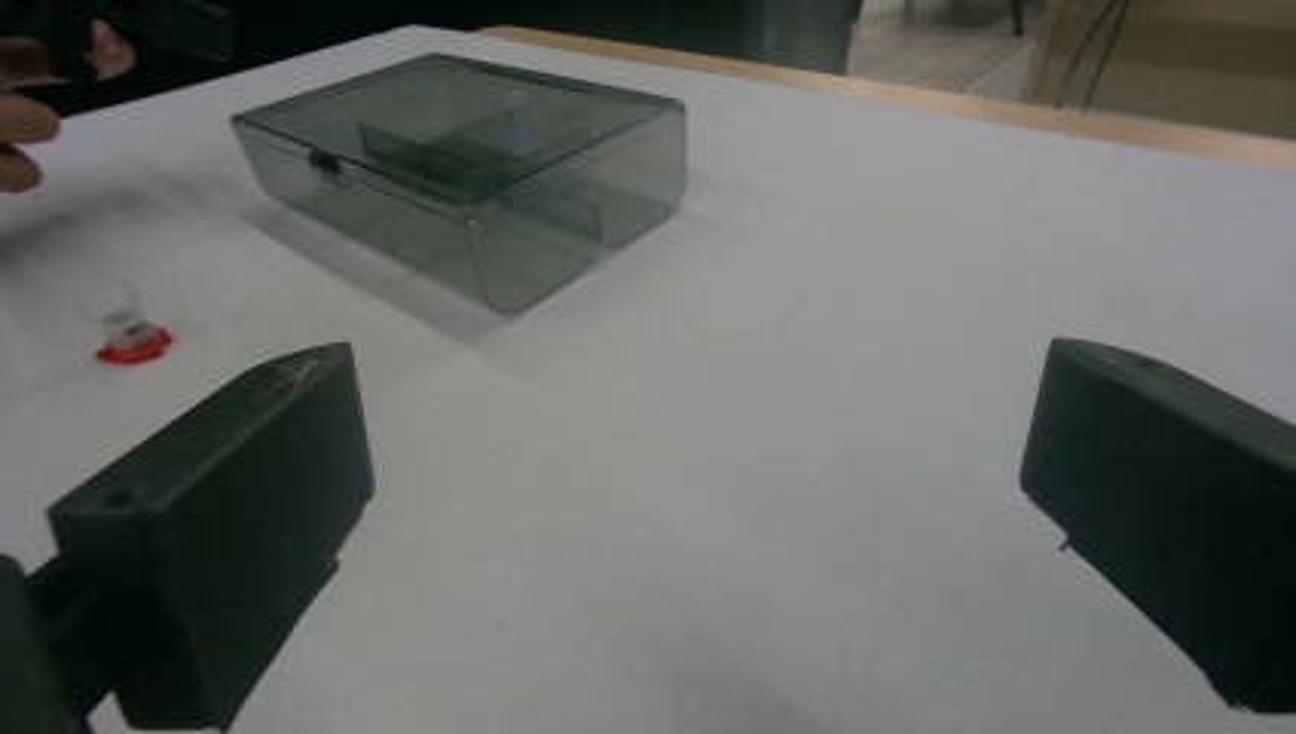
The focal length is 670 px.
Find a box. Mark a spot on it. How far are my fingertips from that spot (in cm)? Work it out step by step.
Where the fingertips would meet: pixel (699, 405), depth ~ 11.2 cm
Box: pixel (511, 181), depth ~ 23.5 cm
Forward = object depth - fingertip depth = 23.5 - 11.2 = 12.3 cm
Right of the fingertips ~ -5.7 cm
Down from the fingertips ~ -7.2 cm
Straight-line distance = sqrt(forward**2 + right**2 + down**2) = sqrt(12.3**2 + (-5.7)**2 + (-7.2)**2) = 15.3 cm
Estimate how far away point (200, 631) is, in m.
0.059
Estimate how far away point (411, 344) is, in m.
0.248
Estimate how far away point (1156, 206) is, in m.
0.291
